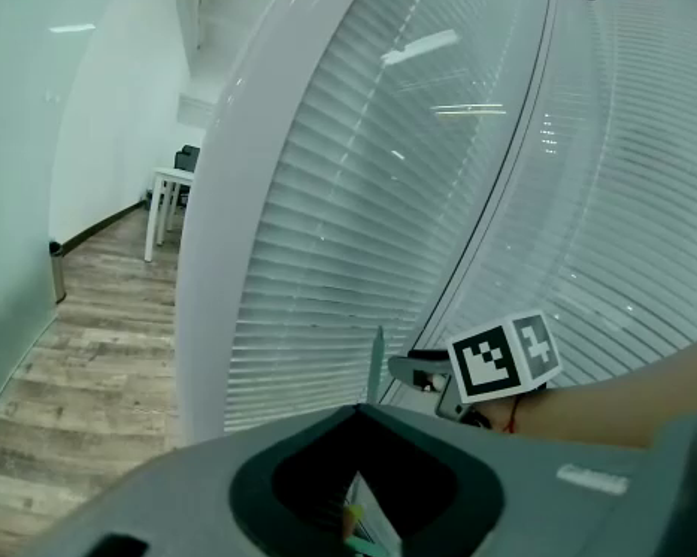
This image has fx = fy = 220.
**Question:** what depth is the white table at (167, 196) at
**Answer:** 181.7 cm

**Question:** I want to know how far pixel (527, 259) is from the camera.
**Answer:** 36.9 cm

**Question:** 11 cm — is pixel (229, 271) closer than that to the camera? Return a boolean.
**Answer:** False

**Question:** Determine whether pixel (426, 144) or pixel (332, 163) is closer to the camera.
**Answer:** Pixel (332, 163)

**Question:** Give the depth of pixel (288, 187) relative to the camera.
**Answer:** 24.1 cm

